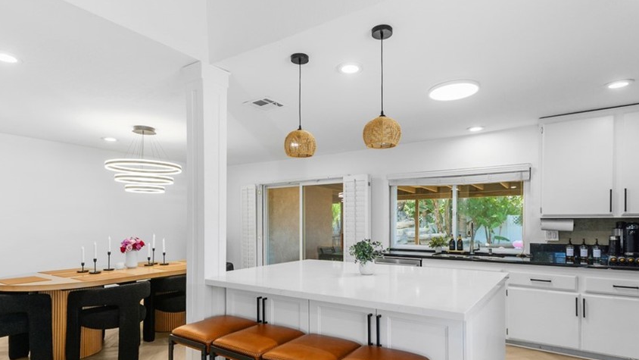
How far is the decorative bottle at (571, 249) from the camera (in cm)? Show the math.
Edge pixels: (570, 238), (570, 263)
True size ≈ 27.6 cm
Size in pixels = 263 - 238 = 25 px
Focal length ≈ 340 px
Distance from the camera = focal length × true size / size in pixels = 340 × 27.6 / 25 = 375.4 cm
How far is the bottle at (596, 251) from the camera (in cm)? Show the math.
Edge pixels: (596, 239), (596, 264)
True size ≈ 24.7 cm
Size in pixels = 264 - 239 = 25 px
Distance from the camera = focal length × true size / size in pixels = 340 × 24.7 / 25 = 335.9 cm
